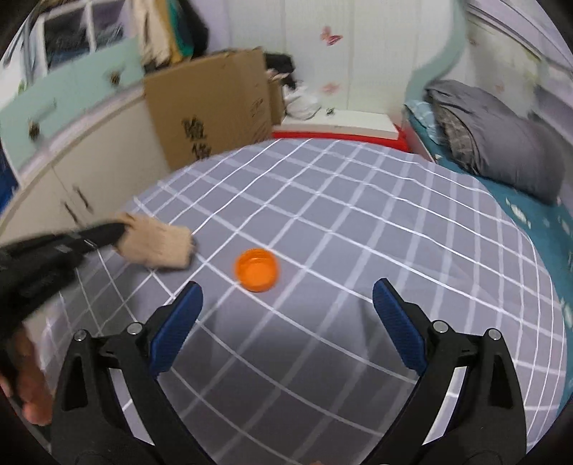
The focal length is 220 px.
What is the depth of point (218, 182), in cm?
23.4
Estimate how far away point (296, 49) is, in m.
1.03
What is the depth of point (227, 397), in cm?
9.4
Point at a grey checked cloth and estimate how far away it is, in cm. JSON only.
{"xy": [295, 372], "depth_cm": 10.5}
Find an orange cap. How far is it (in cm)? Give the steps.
Pixel: (255, 267)
Endpoints: (256, 248), (256, 292)
Apparent span = 292 − 248 = 44 px
True span ≈ 3.1 cm
Distance = focal length × true span ÷ apparent span = 220 × 3.1 ÷ 44 = 15.5 cm
